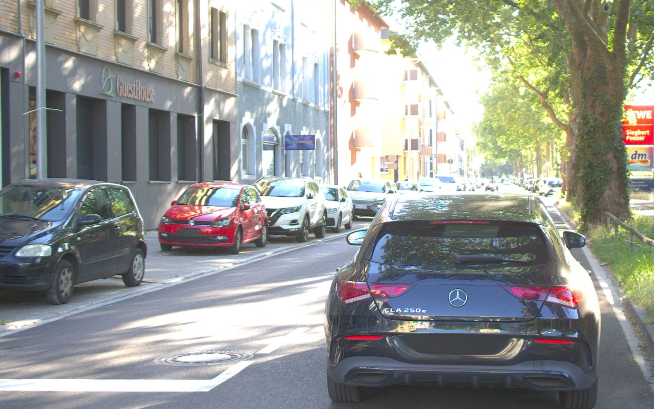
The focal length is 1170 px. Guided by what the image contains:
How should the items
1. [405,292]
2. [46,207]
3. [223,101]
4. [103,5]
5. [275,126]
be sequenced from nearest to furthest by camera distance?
[405,292]
[46,207]
[103,5]
[223,101]
[275,126]

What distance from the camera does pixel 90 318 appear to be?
1349 centimetres

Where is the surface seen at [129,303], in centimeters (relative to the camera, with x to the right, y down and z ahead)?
(-253, 133, 1511)

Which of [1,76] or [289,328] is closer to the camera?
[289,328]

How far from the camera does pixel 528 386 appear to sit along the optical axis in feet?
21.5

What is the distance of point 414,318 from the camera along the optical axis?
6.81m

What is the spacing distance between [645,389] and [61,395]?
14.2 ft

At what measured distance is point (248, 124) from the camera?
41095mm

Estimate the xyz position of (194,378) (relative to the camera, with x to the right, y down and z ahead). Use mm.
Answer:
(-1026, 1392, 9176)

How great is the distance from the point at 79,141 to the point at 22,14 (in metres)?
3.77

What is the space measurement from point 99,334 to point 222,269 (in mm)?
8240

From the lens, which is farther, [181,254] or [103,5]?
[103,5]

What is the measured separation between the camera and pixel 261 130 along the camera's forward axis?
43.1m

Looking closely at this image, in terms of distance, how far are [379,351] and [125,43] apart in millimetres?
23542

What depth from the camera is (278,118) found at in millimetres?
45741

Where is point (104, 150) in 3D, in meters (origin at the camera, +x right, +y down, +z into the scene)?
(-5.40, -1.22, 28.56)

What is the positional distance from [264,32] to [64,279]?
3045 cm

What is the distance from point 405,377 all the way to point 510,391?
1.97 feet

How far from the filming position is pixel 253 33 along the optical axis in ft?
137

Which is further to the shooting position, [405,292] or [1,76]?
[1,76]

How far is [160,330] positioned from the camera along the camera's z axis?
12.2 meters

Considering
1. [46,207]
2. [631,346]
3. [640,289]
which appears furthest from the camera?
[46,207]

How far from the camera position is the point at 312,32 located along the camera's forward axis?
52.3m
